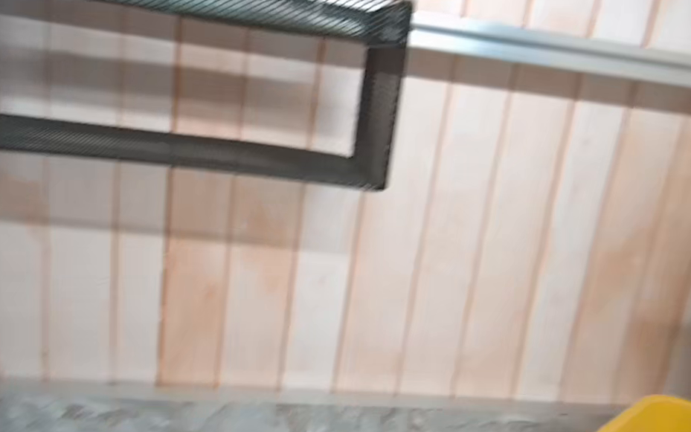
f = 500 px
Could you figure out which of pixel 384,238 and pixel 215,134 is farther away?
pixel 384,238
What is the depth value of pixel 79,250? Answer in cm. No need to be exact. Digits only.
46
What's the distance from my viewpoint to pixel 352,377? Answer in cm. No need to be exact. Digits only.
58
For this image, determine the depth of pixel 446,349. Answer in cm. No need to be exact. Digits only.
60
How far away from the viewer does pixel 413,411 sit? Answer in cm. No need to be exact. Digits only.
55
